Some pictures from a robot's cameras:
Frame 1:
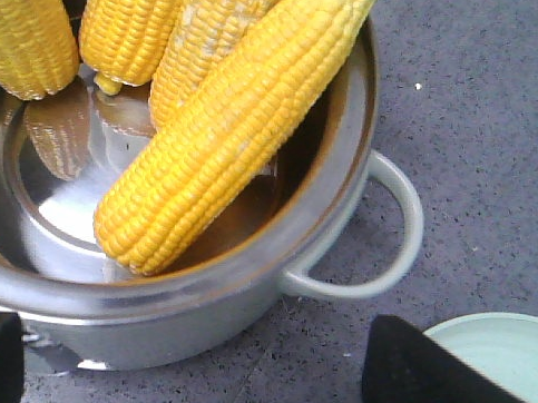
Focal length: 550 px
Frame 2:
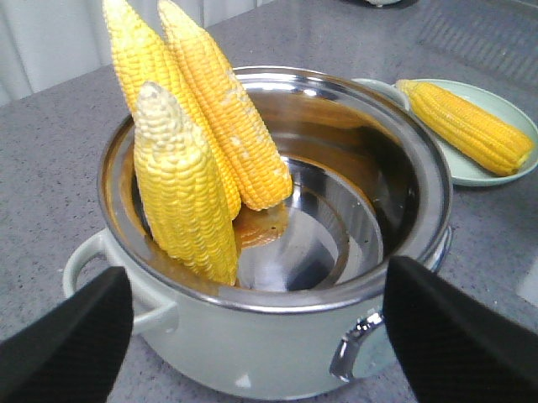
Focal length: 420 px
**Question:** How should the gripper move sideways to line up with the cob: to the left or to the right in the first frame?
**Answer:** left

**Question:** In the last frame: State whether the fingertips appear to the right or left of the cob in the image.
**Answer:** right

